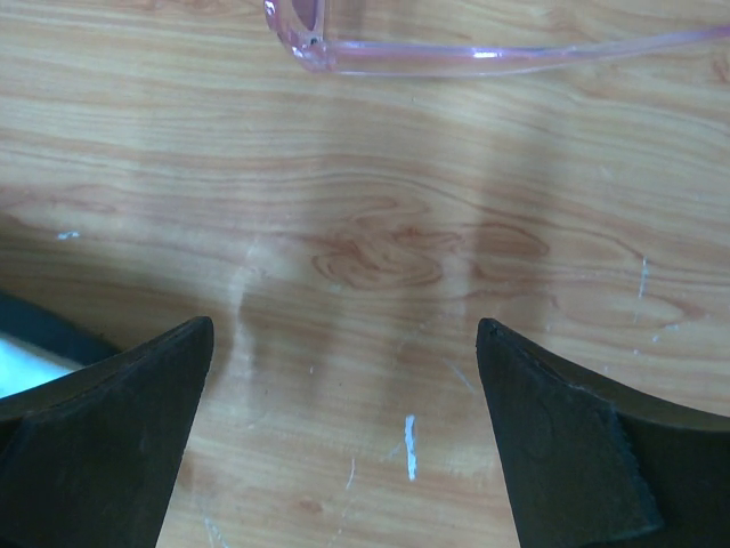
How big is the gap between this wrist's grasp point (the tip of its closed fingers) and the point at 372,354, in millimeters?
23

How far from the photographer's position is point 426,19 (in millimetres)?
148

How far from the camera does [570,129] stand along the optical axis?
148 mm

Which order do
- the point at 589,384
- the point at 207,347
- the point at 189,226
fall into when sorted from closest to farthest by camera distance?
the point at 589,384 → the point at 207,347 → the point at 189,226

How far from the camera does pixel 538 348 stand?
0.372 feet

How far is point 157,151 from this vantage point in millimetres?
164

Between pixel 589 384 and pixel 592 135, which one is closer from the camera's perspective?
pixel 589 384

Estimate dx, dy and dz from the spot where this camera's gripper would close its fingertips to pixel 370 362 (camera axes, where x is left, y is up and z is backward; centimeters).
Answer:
(-1.0, -1.5, -1.7)

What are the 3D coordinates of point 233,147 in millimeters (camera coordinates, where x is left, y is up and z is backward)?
(47, 45, -161)

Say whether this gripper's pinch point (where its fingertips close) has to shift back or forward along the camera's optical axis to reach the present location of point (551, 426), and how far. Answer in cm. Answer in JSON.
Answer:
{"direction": "back", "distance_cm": 5.7}

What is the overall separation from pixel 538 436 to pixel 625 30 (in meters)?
0.13

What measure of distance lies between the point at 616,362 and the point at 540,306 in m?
0.03

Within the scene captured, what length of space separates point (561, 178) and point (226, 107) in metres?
0.12

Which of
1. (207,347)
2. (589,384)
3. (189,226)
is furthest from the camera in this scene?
(189,226)

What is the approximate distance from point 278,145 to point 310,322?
0.215ft

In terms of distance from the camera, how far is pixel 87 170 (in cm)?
16.8

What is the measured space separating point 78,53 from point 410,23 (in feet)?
0.40

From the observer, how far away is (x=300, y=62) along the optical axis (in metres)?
0.15

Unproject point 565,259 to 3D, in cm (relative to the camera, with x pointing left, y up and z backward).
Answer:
(-7.1, 0.4, -15.4)

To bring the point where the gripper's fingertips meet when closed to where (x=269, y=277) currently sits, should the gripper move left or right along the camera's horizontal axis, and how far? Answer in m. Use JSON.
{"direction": "left", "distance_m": 0.028}

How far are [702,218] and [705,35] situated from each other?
5.8 centimetres

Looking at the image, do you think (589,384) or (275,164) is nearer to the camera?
(589,384)

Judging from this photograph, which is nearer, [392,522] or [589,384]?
[589,384]

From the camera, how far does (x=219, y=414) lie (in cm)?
17.5

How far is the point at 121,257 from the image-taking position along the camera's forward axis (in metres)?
0.17

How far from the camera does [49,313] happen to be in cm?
17.6

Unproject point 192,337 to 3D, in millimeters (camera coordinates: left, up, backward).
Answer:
(50, -20, -131)
